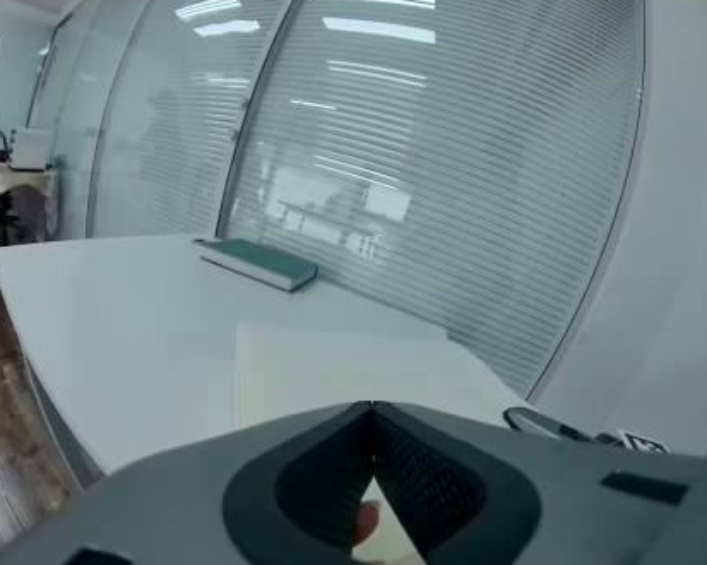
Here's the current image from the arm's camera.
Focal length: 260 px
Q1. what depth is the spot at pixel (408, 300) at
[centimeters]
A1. 65.6

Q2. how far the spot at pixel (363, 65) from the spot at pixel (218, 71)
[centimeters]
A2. 52.3

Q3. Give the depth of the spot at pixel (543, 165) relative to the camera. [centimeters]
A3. 49.3

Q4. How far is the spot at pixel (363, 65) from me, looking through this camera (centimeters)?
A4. 57.0

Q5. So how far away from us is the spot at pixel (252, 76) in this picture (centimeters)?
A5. 63.8

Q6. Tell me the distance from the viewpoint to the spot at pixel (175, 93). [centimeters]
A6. 75.3

